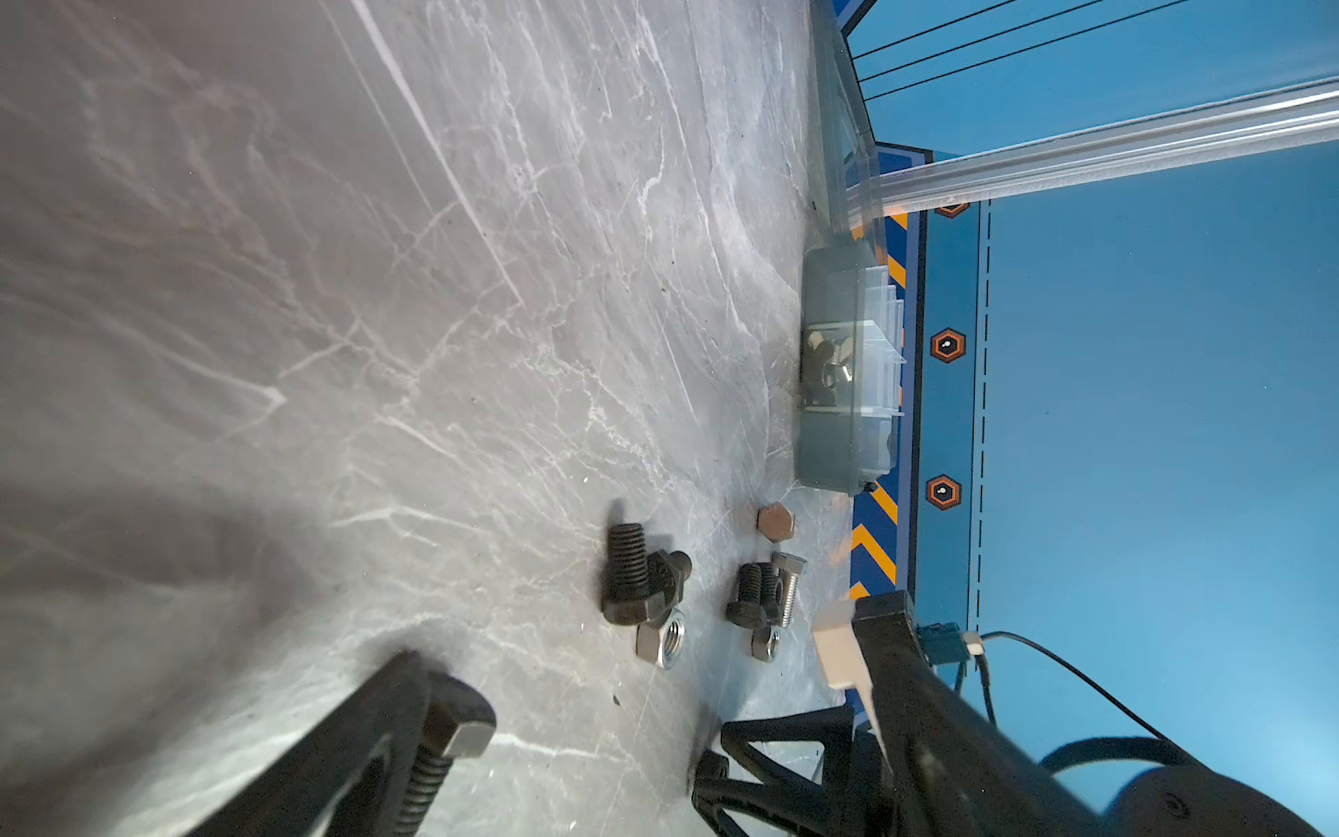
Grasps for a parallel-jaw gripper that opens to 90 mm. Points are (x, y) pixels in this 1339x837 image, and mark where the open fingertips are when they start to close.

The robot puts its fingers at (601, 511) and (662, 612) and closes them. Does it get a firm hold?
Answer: No

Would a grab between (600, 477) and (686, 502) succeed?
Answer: No

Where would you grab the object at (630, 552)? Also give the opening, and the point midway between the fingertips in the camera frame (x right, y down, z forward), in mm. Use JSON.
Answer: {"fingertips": [[564, 629], [680, 532]], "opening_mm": 81, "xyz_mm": [-9, 63, 195]}

